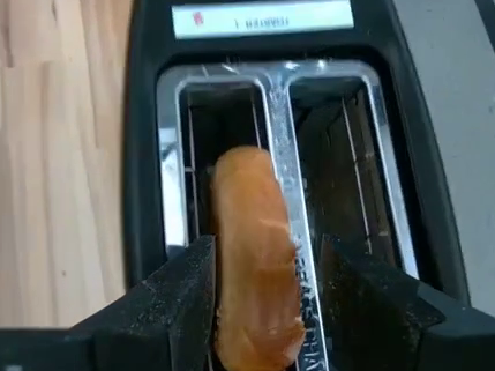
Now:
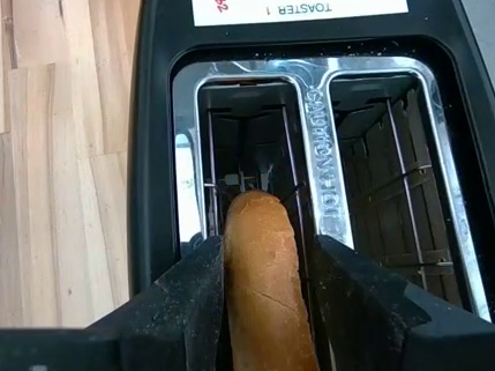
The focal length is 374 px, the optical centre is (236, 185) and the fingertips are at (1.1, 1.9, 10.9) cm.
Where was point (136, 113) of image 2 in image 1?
[127, 114]
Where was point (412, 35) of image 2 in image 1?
[357, 45]
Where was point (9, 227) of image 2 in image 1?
[7, 217]
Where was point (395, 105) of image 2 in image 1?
[349, 102]
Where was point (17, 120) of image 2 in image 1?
[14, 115]
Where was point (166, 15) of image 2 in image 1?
[152, 28]
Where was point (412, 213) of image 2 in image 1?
[361, 193]
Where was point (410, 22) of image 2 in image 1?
[355, 34]
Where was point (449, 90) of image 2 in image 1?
[389, 91]
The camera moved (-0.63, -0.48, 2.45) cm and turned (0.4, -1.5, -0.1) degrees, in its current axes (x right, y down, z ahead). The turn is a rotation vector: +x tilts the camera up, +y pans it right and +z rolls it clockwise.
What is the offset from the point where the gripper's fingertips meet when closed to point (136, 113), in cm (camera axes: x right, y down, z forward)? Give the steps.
Match in image 1: (127, 114)
Lens distortion: small
Corrected for the turn = (127, 114) rotated by (-0.4, 1.5, 0.1) degrees = (138, 117)
Parallax in y = 117 − 113 = 4 px, too small to triangulate
Depth by eye ≈ 11.5 cm
Right of the camera = (x − centre x) × depth / focal length = (136 − 236) × 11.5 / 374 = -3.1 cm
Down from the camera = (y − centre y) × depth / focal length = (113 − 185) × 11.5 / 374 = -2.2 cm
Offset = (right, down, depth) − fingertips = (-3.1, -2.2, 11.5) − (1.1, 1.9, 10.9) = (-4.2, -4.1, 0.6) cm
Between the fingers? no
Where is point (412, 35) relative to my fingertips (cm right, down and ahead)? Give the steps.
Match in image 1: (357, 45)
Lens distortion: small
Corrected for the turn = (357, 45) rotated by (-0.4, 1.5, 0.1) degrees = (368, 47)
Parallax in x = 368 − 412 = -44 px
Pixels from centre = 368 − 236 = 132 px
Depth = (focal length × move right − pixels from centre × move ahead) / parallax = (374 × (-0.63) − 132 × 2.45) / (-44) = (-235.62 − 323.4) / (-44) = -559.02 / (-44) = 12.7 cm
Right of the camera = (x − centre x) × depth / focal length = (412 − 236) × 12.7 / 374 = 6.0 cm
Down from the camera = (y − centre y) × depth / focal length = (35 − 185) × 12.7 / 374 = -5.1 cm
Offset = (right, down, depth) − fingertips = (6.0, -5.1, 12.7) − (1.1, 1.9, 10.9) = (4.9, -7.0, 1.8) cm
Between the fingers? no
